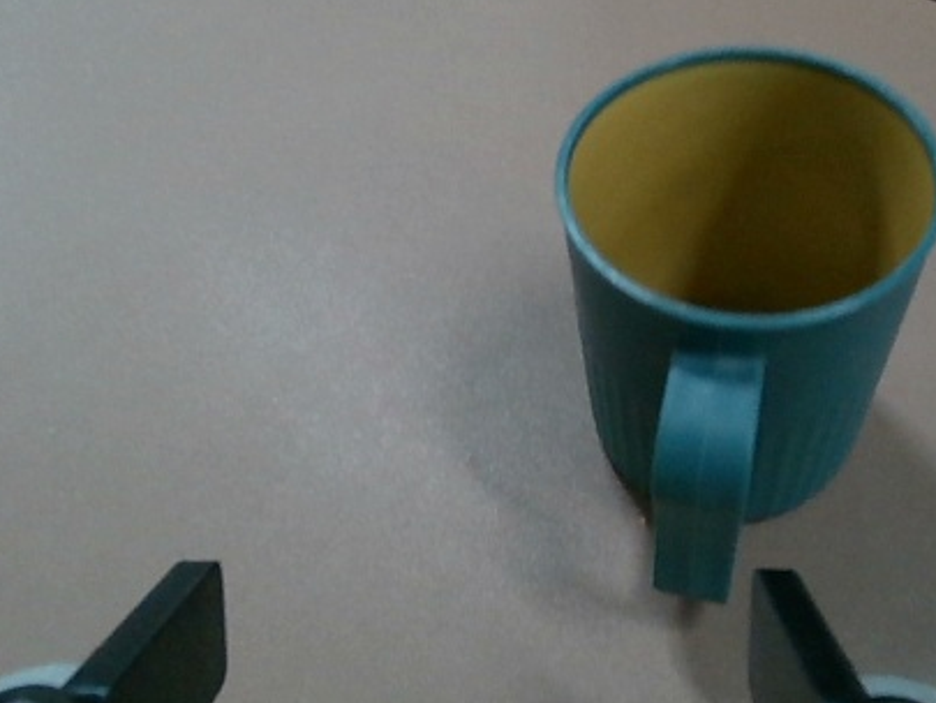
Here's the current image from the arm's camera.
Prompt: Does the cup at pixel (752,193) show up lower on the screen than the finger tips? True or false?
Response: false

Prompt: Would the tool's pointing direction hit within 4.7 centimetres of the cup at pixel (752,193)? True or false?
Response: false

